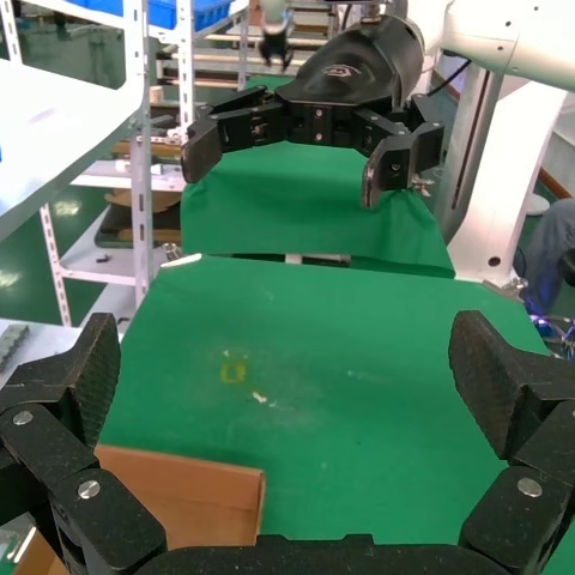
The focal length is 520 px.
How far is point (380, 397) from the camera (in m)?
0.643
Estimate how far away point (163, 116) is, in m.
1.722
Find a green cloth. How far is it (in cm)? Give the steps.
Location: (276, 203)
Endpoints: (184, 192), (431, 216)
Apparent size = sqrt((431 - 184)^2 + (216 - 192)^2) = 248 px
Actual size: about 63.5 cm
Distance from the camera = focal length * actual size / apparent size = 520 * 63.5 / 248 = 133.1 cm
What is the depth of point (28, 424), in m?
0.103
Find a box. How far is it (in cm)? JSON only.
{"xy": [201, 496], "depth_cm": 50.0}
